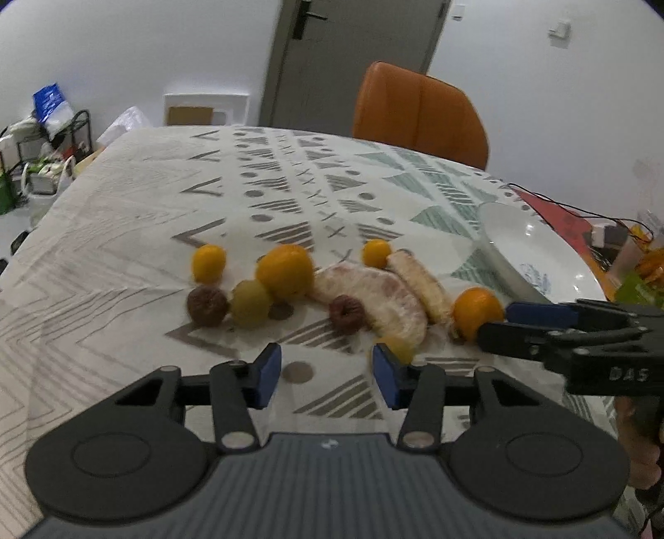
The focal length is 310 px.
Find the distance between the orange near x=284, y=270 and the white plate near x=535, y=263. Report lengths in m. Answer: About 0.329 meters.
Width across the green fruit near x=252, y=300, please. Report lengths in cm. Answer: Somewhere near 2.5 centimeters.
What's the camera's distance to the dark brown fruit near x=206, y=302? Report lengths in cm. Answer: Roughly 16.5 centimeters.
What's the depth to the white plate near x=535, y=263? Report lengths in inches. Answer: 13.1 inches from the camera.
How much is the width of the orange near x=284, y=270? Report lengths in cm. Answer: Best guess: 3.5 centimeters.
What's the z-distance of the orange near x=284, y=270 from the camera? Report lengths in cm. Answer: 18.6 centimeters or so.
